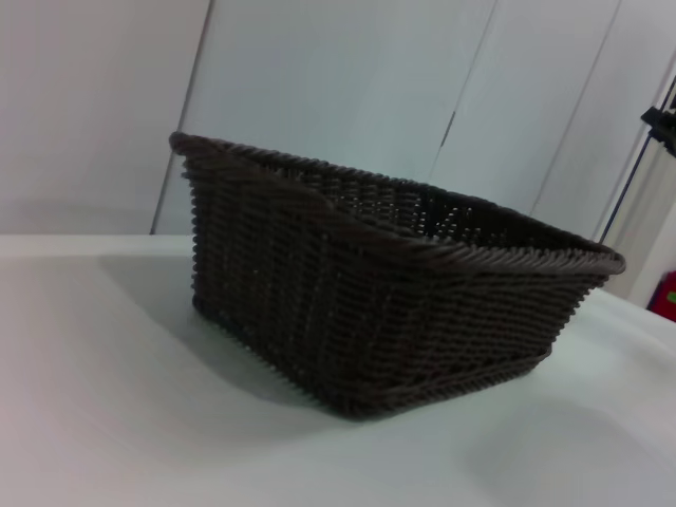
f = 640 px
Q: Could you estimate how far point (461, 160) is from the camera in centimetres?
A: 80.5 centimetres
Q: Range to point (285, 387) in centimetres?
A: 35.0 centimetres
Q: Now find how far point (279, 160) is from point (461, 160). (in centimetres)
A: 40.4 centimetres
Q: Please give distance of point (367, 70) from point (150, 137). (in centimetres)
A: 23.5 centimetres
Q: What's the distance to point (337, 225) from the camera position in centimetres?
A: 29.5 centimetres
Q: How far does point (150, 137) lie from the point of view of this shot in centimetres?
A: 49.6 centimetres
Q: the depth at point (279, 160) in centimetres?
A: 45.7 centimetres
